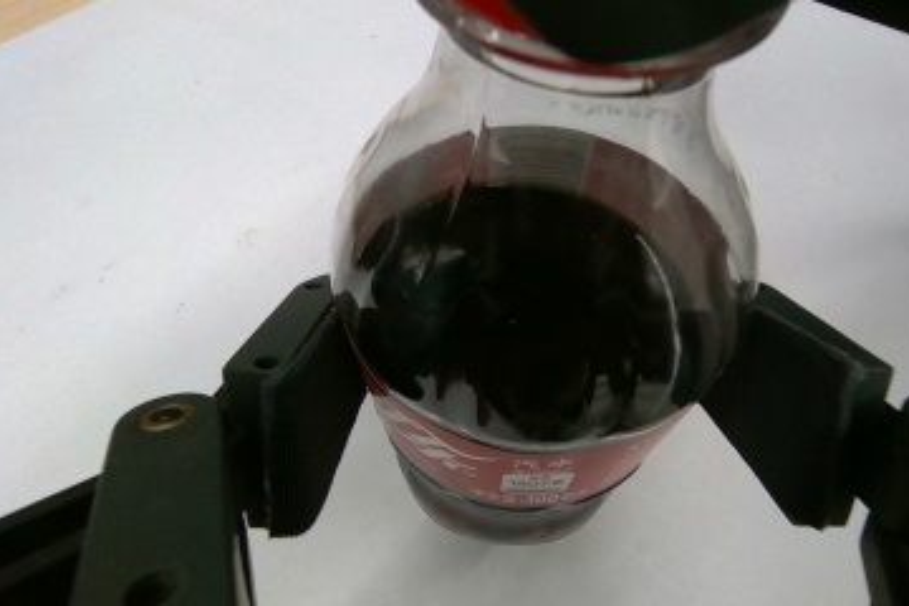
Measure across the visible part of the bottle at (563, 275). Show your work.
True span: about 6.4 cm
Edge pixels: (333, 261), (754, 287)
Apparent span = sqrt((754 - 333)^2 + (287 - 261)^2) = 422 px
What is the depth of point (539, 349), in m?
0.07
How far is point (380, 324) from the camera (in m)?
0.08
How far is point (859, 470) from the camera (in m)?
0.08
